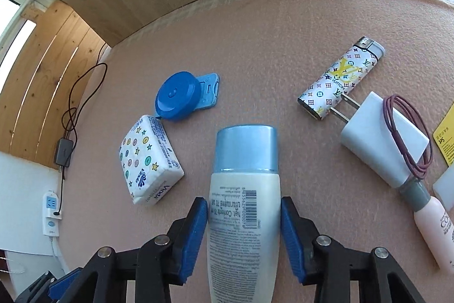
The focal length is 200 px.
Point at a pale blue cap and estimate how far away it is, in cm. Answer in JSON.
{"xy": [247, 149], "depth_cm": 11.9}
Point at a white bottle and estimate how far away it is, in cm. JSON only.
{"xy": [243, 226], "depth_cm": 10.7}
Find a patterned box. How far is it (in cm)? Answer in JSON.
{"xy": [152, 169], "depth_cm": 14.8}
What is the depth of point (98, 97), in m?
0.335
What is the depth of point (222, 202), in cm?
11.4
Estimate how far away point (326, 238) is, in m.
0.076
